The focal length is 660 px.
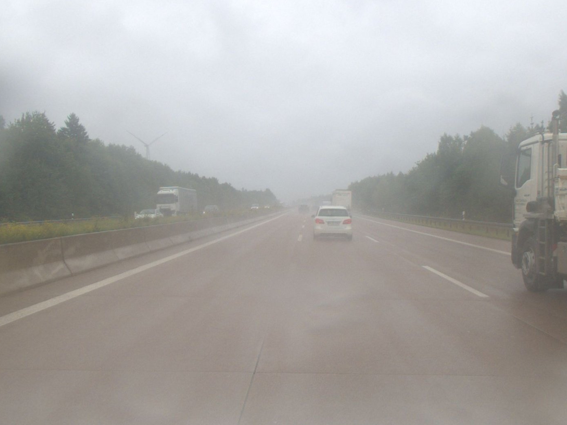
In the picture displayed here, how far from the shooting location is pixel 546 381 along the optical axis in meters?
5.88

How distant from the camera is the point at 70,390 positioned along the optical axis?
5.53 meters

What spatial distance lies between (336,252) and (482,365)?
21808mm

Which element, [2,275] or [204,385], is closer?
[204,385]

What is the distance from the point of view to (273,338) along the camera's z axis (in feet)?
24.8

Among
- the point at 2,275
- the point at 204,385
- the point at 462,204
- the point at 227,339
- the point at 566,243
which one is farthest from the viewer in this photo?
the point at 462,204

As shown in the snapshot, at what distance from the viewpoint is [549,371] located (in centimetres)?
617

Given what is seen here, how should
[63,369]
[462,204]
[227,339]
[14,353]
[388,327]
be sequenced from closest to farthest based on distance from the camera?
[63,369] → [14,353] → [227,339] → [388,327] → [462,204]

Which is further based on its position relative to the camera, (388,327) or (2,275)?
(2,275)

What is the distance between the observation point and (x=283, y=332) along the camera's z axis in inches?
313

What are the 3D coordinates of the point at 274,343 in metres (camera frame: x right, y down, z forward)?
(-0.10, 1.39, 7.38)

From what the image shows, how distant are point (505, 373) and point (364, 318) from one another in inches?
119

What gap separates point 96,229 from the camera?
17.0 meters

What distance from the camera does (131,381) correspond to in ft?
18.8

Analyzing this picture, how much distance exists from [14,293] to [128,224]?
334 inches

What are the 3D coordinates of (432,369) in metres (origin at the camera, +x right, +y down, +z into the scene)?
(1.42, 1.42, 6.21)

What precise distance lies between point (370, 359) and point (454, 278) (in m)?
7.80

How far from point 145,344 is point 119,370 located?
1.07 metres

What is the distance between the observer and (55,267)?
43.9ft

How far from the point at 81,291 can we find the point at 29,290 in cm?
93

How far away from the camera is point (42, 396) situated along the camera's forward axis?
5.52 metres

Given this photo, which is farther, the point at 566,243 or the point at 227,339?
the point at 566,243

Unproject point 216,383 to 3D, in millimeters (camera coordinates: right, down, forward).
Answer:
(-578, 1411, 5723)
